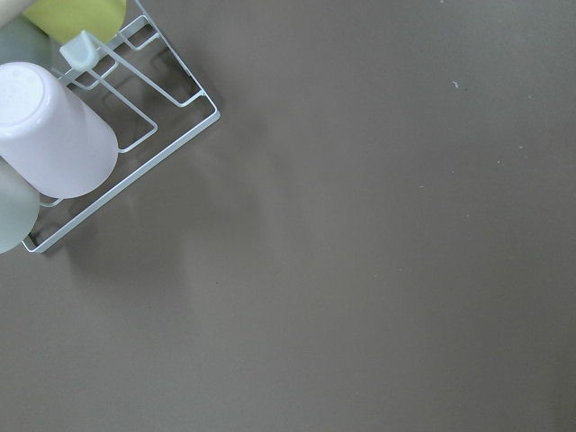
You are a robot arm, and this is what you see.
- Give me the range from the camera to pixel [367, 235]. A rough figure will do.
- 39 centimeters
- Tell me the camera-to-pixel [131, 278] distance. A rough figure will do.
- 40 centimeters
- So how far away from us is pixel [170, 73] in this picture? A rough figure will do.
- 42 centimeters
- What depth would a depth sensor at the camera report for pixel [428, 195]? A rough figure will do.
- 39 centimeters
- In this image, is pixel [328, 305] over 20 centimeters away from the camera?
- yes
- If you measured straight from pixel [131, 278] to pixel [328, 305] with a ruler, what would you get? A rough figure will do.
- 19 centimeters
